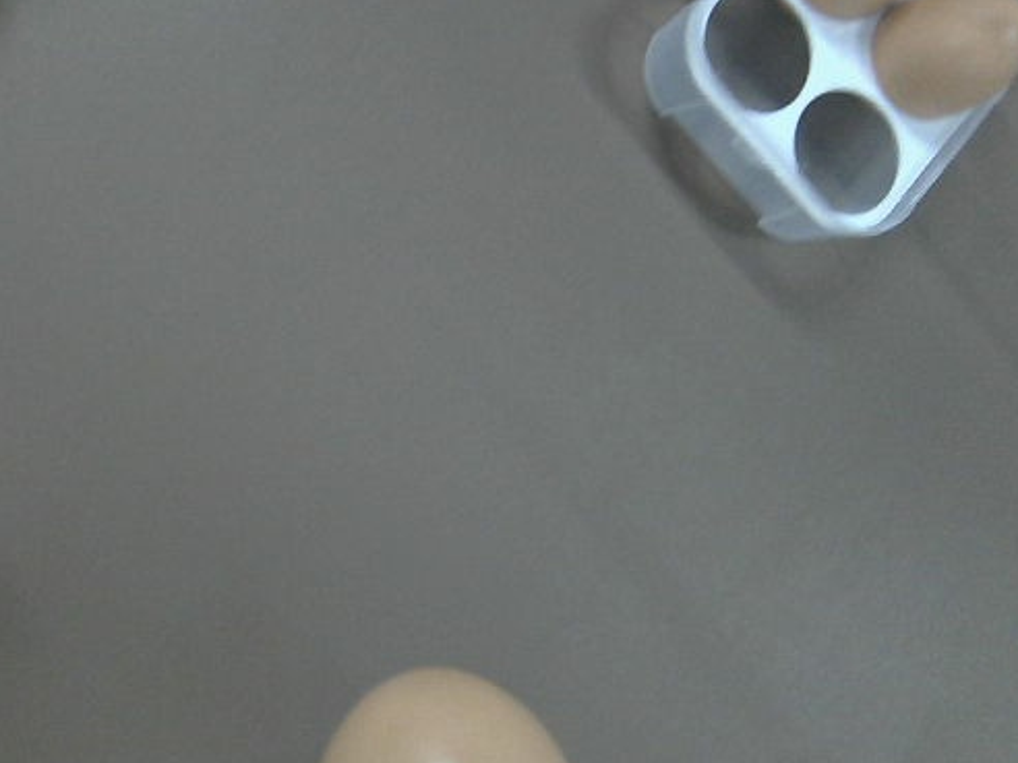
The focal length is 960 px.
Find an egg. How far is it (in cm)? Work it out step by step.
Location: (437, 745)
Opposite edges: (330, 743), (555, 743)
Size in pixels = 555 - 330 = 225 px
True size ≈ 3.5 cm
Distance = focal length · true size / size in pixels = 960 · 3.5 / 225 = 14.9 cm
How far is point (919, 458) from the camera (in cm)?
36.3
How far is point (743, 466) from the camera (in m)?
0.346
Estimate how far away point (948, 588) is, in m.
0.365
